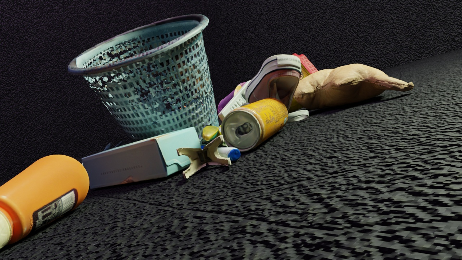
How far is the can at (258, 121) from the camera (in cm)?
48.5
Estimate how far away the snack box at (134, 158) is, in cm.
46.9
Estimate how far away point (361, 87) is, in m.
0.59
